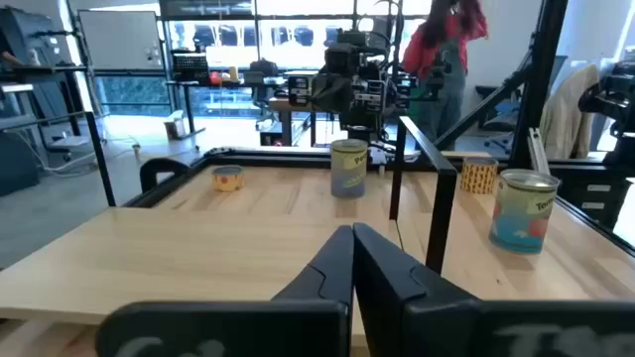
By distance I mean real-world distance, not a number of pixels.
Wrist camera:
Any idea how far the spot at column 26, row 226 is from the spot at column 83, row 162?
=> The spot at column 26, row 226 and the spot at column 83, row 162 are 4.4 ft apart.
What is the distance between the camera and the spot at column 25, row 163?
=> The z-distance from the camera to the spot at column 25, row 163 is 9.2 ft.
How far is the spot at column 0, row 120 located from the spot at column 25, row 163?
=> Going straight from the spot at column 0, row 120 to the spot at column 25, row 163 covers 1.6 ft.
